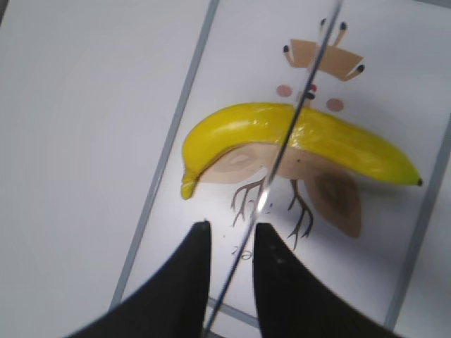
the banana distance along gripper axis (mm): 158
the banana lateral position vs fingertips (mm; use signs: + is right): 3
